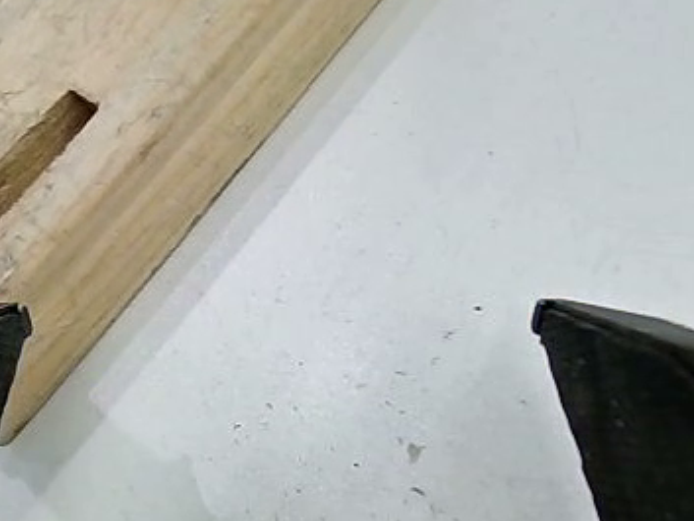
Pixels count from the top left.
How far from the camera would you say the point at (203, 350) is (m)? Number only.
0.130
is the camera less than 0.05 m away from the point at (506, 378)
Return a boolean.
false
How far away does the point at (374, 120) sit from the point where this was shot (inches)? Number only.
5.8
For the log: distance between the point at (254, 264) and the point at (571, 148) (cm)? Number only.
7.3
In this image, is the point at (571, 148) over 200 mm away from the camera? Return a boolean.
false
